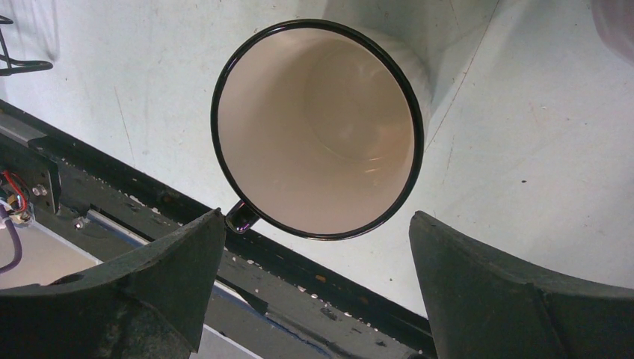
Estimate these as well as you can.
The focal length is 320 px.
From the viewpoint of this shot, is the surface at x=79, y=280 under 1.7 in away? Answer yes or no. no
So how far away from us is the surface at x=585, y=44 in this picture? roughly 159 mm
